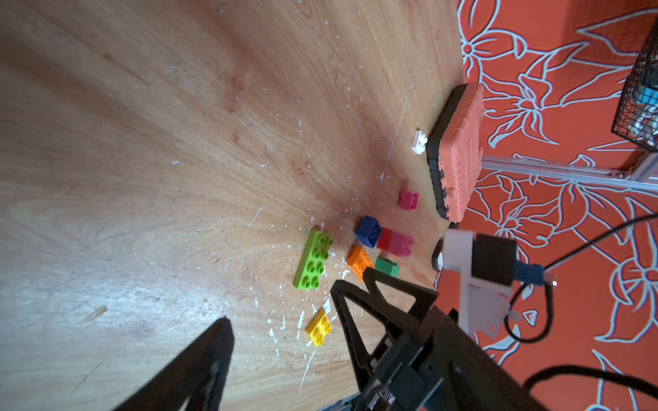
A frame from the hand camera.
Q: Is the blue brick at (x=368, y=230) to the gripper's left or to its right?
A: Right
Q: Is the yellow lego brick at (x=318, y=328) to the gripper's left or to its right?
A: Left
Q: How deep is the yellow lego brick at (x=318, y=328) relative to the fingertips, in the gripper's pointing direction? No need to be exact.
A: Approx. 13 cm
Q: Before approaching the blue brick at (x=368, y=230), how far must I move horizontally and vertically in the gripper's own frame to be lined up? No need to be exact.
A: Right: 5 cm, down: 9 cm
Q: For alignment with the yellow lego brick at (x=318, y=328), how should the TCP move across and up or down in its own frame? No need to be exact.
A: Left: 2 cm, down: 19 cm
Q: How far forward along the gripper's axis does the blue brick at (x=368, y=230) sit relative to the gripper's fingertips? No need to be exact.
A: Approx. 20 cm
